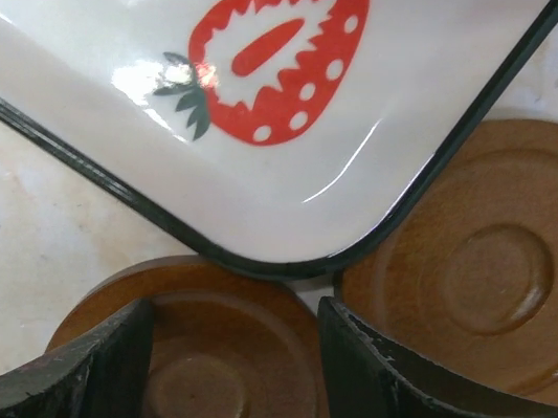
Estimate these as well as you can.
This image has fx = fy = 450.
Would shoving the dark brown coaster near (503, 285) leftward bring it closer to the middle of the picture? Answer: yes
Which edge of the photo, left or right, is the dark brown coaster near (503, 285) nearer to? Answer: right
